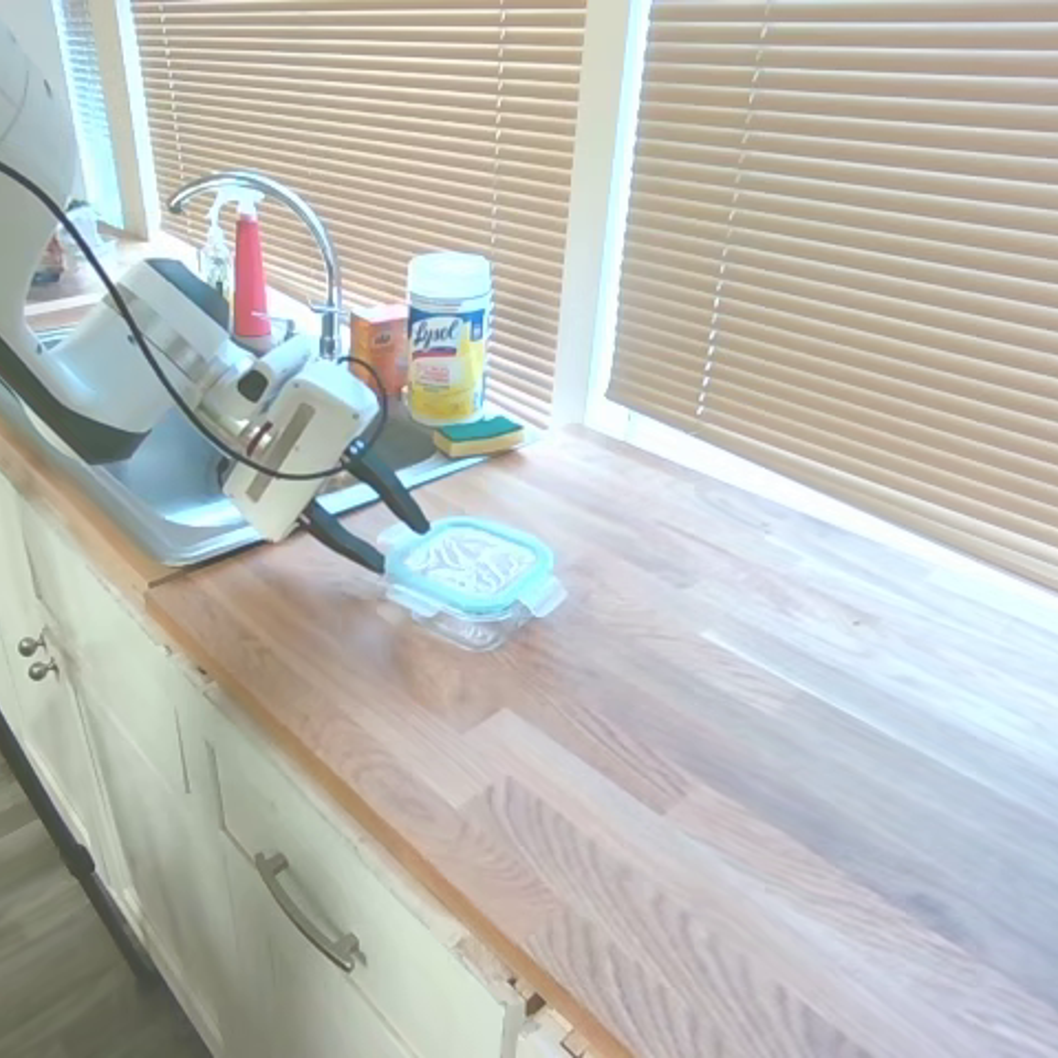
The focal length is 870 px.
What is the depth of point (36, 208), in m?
0.51
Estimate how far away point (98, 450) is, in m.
0.68
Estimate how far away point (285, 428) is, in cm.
77.8
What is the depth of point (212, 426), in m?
0.78
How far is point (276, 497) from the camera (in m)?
0.82
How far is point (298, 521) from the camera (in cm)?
83.9
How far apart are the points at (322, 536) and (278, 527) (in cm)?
4.6
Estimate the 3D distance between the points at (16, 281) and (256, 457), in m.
0.29
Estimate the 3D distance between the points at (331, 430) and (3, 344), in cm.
26.8
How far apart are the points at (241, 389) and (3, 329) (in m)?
0.22
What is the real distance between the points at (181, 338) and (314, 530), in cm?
23.0
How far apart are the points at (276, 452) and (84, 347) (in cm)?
19.2
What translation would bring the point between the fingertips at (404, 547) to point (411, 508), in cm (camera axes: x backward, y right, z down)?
3.6, 0.6, -3.6
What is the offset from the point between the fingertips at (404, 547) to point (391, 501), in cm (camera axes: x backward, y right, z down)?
3.8, -1.1, -4.2
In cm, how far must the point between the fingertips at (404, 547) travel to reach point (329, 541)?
7.6
